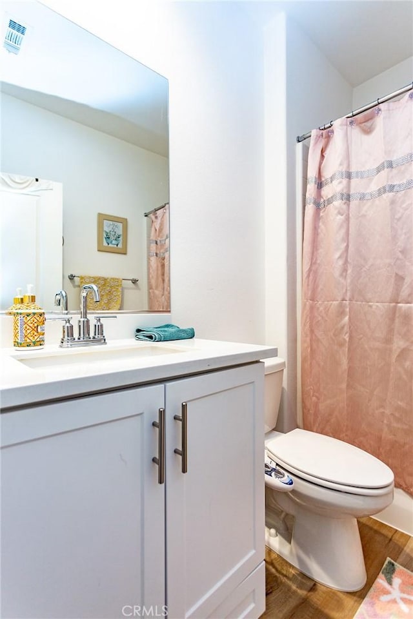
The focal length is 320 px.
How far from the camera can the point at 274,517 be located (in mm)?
1368

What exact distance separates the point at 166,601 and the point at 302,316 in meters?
1.31

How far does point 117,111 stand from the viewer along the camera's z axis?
1.20 metres

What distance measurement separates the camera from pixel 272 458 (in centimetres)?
124

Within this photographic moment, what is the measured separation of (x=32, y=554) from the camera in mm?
521

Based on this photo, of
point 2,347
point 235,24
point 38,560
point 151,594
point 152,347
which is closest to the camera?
point 38,560

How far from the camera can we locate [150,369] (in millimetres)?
660

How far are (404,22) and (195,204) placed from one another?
1519 mm

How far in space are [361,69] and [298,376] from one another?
1956 mm

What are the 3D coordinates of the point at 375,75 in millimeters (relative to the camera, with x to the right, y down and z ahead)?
(1091, -1511, 2062)

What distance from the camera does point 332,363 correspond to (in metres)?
1.61

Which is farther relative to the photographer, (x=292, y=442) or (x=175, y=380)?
(x=292, y=442)

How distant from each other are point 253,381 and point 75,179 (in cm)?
89

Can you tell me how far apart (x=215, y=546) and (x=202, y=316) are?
853 millimetres

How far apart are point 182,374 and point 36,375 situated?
0.29 m

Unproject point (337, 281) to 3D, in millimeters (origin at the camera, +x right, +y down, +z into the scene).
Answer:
(649, -139, 1583)

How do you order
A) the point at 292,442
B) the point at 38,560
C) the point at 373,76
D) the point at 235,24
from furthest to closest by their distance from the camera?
the point at 373,76 > the point at 235,24 > the point at 292,442 > the point at 38,560

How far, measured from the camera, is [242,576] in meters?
0.89

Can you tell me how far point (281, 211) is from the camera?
1.69m

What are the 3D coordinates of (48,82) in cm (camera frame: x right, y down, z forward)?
(-51, -73, 103)

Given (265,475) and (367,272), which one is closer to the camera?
(265,475)

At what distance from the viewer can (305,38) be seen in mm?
1763

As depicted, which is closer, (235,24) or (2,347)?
(2,347)
